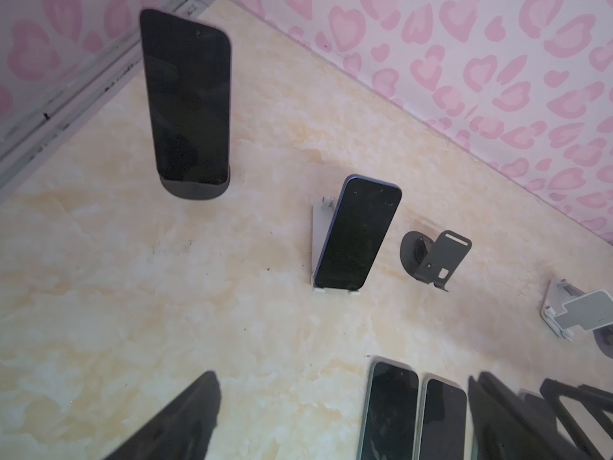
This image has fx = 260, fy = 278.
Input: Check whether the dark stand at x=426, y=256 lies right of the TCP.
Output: Yes
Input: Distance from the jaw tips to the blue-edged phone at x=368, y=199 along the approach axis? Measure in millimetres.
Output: About 219 mm
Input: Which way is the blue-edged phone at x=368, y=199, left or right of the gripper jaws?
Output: Right
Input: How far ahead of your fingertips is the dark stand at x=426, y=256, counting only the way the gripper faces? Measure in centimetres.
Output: About 27.5 cm
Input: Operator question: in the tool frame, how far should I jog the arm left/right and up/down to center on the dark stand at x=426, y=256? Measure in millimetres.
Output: 126 mm right and 113 mm down
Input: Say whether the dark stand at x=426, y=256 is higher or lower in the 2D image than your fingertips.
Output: Higher
